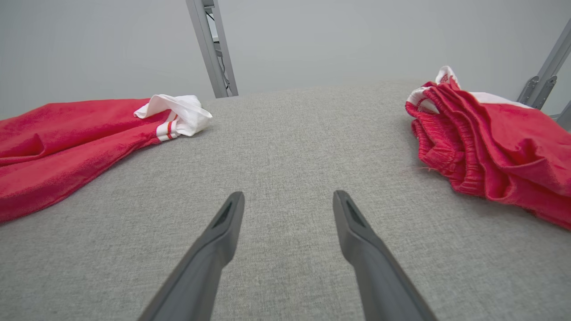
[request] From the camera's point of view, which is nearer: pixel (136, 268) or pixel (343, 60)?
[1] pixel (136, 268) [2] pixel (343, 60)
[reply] 1
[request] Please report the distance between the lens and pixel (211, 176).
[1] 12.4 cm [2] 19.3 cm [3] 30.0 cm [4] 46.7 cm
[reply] 2
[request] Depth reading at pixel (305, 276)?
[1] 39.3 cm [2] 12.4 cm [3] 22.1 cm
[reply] 2
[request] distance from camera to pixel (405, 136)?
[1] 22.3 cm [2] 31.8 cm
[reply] 1
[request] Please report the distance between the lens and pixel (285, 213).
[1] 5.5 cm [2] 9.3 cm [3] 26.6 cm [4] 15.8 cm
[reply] 4
